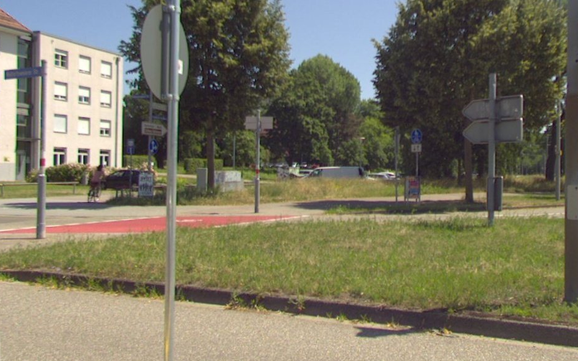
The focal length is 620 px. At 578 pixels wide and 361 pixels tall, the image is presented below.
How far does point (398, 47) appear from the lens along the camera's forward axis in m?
25.8

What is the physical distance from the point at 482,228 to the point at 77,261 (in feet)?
27.2

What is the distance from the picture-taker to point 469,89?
76.5 feet

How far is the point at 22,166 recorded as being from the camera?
170 feet

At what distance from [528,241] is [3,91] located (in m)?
46.8

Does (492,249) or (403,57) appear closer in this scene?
(492,249)

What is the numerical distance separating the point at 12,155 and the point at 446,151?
33268 mm

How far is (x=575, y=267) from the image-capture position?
7575 mm

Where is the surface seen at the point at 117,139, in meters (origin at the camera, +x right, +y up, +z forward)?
(-16.37, 3.93, 61.29)

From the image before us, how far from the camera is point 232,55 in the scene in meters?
26.2

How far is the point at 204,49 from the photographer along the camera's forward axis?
26.0m

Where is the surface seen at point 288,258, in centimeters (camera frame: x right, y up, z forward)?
(2, -105, 860)

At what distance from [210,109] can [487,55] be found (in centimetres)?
1219

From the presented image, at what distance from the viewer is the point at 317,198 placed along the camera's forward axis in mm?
29044

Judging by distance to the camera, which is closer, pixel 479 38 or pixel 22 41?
pixel 479 38

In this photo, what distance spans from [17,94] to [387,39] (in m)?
34.1

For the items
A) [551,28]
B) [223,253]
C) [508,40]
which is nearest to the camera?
[223,253]

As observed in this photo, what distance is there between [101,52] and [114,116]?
5.93 meters

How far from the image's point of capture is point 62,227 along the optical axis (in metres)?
16.9

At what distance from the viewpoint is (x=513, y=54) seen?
2315 cm

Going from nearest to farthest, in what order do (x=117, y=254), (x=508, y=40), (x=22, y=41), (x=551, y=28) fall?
(x=117, y=254)
(x=508, y=40)
(x=551, y=28)
(x=22, y=41)

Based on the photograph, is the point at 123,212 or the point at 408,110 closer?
the point at 123,212

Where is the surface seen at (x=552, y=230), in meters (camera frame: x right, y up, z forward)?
(5.59, -1.04, 12.68)
